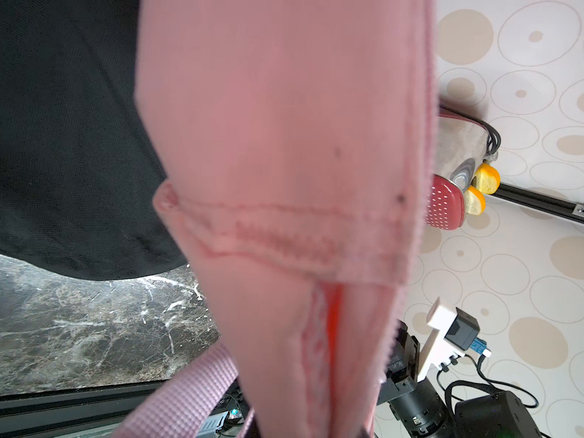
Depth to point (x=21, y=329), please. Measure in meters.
0.257 m, roughly.
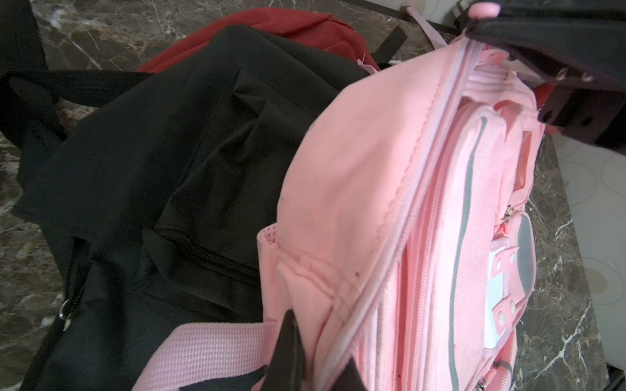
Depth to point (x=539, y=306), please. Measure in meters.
0.415 m, roughly.
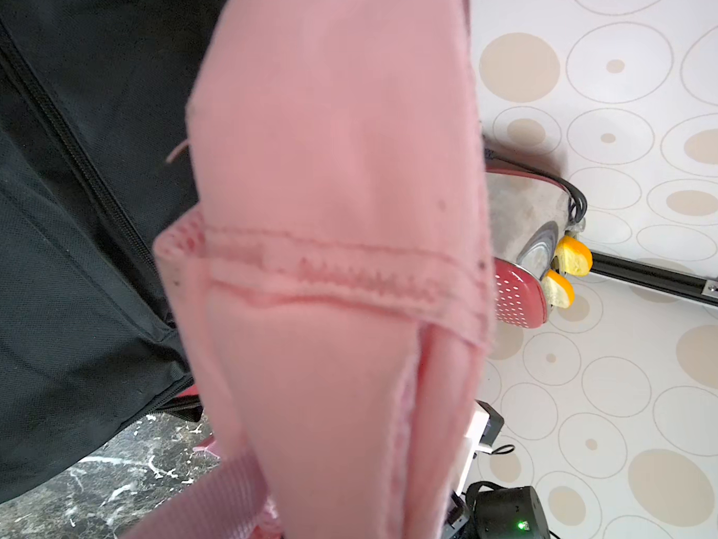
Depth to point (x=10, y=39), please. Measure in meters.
0.165 m, roughly.
